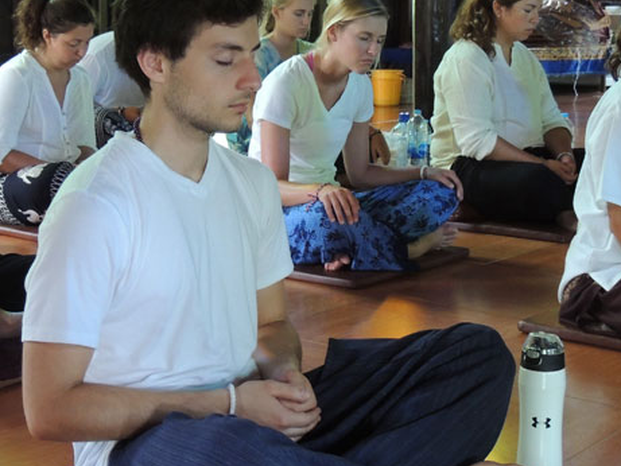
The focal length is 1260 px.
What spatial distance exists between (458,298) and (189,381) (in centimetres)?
220

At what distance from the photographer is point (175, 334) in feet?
6.23

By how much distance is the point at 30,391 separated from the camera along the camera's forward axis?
1.78m

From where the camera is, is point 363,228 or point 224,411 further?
point 363,228

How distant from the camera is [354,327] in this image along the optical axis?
12.0 ft

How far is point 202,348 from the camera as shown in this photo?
6.32ft

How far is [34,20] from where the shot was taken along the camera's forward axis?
4.62m

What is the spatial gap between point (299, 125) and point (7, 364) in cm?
147

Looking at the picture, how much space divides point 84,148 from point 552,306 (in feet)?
6.82

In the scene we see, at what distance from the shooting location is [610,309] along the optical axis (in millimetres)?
3299

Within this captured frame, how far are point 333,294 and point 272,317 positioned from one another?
1.93m

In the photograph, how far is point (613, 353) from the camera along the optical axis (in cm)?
334

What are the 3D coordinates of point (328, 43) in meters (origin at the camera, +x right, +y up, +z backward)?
(0.06, 0.62, -4.17)

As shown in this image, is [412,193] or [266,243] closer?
[266,243]

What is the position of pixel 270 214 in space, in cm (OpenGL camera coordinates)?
(-7, 3, -208)

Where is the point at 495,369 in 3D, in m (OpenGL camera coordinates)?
(0.31, -0.23, -2.13)

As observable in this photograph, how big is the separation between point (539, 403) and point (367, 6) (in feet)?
6.30

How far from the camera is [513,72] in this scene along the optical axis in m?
5.19

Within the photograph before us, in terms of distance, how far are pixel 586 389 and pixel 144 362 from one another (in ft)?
4.83

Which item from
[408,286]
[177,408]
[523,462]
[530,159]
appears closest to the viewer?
[177,408]

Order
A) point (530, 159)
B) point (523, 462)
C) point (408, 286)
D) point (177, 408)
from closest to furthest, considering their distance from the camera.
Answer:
1. point (177, 408)
2. point (523, 462)
3. point (408, 286)
4. point (530, 159)

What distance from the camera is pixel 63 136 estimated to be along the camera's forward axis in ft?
15.9

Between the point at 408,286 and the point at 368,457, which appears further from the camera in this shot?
the point at 408,286
